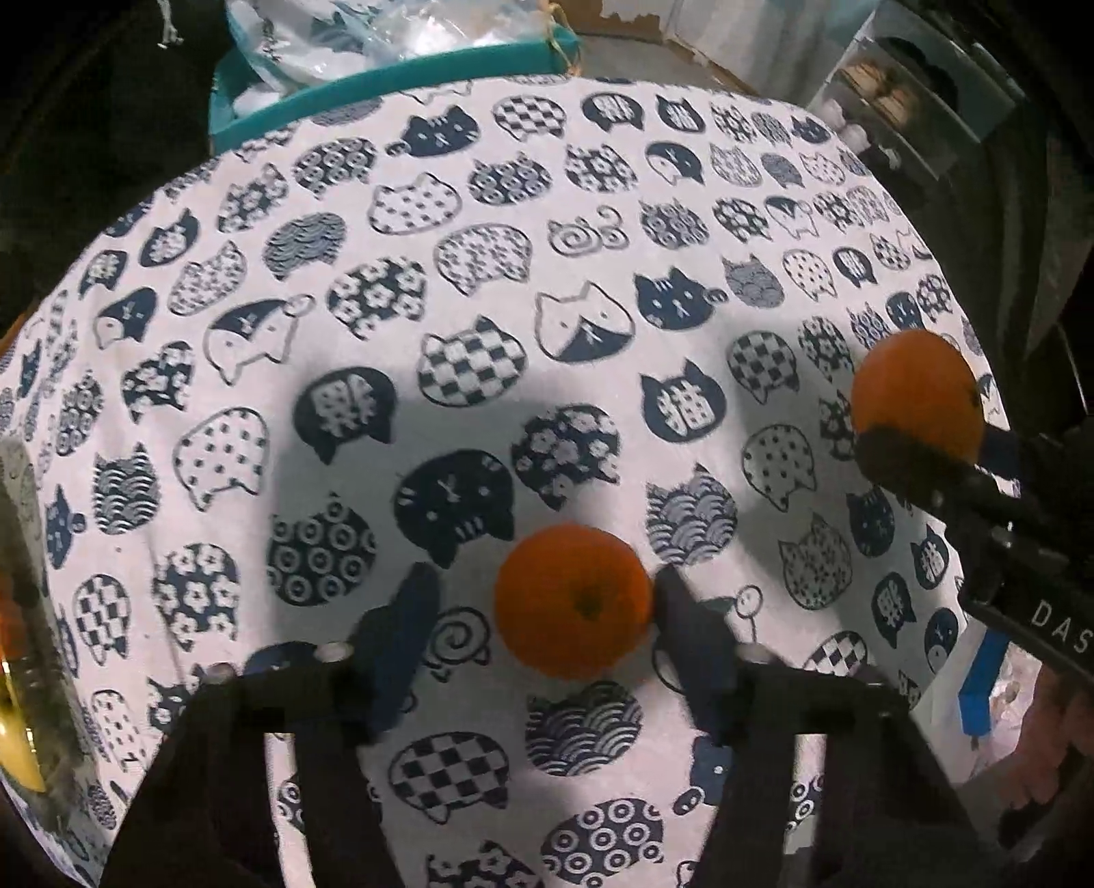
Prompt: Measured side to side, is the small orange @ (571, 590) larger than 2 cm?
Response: yes

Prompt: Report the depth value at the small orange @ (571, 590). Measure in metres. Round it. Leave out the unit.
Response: 0.10

